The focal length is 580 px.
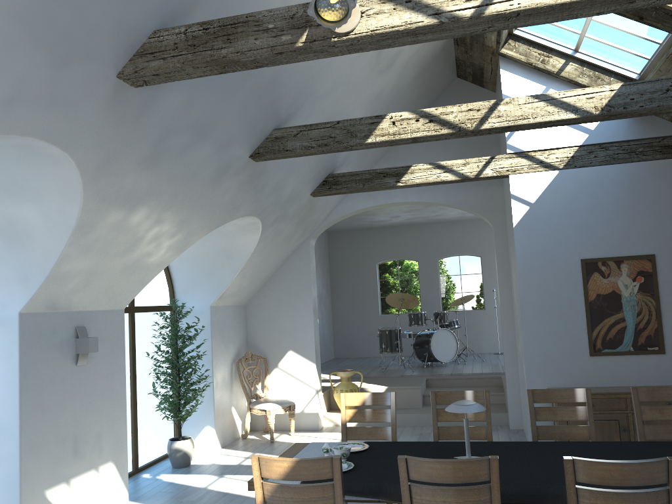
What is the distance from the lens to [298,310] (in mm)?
8362

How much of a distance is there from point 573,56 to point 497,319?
23.9ft

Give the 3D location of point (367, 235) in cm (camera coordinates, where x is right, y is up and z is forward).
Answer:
(74, 37, 1347)

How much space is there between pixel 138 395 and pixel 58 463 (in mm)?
2056

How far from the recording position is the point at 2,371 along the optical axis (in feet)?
14.2

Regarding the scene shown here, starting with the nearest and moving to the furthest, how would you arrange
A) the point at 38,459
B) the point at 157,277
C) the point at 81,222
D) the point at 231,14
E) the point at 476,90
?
the point at 231,14, the point at 81,222, the point at 38,459, the point at 157,277, the point at 476,90

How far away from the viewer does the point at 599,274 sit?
6277 mm

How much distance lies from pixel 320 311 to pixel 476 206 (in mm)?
5534

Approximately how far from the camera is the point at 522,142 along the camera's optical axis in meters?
6.57

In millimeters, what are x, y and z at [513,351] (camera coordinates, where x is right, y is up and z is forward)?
(2328, -1304, 7633)

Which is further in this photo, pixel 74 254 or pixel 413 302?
pixel 413 302

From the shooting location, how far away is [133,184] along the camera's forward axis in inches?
165

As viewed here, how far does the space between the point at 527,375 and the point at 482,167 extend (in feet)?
7.83

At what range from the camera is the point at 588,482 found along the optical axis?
2569mm

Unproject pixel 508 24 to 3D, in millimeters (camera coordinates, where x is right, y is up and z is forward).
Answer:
(868, 1145, 2931)

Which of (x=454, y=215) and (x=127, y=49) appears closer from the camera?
(x=127, y=49)

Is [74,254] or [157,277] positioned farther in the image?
[157,277]

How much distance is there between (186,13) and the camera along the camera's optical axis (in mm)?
3347

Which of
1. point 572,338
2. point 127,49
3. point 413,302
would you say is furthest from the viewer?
point 413,302

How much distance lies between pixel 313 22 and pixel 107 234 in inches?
93.9

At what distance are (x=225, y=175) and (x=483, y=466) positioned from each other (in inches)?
134

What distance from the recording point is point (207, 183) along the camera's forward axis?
500 centimetres

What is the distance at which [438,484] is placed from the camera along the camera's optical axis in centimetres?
315
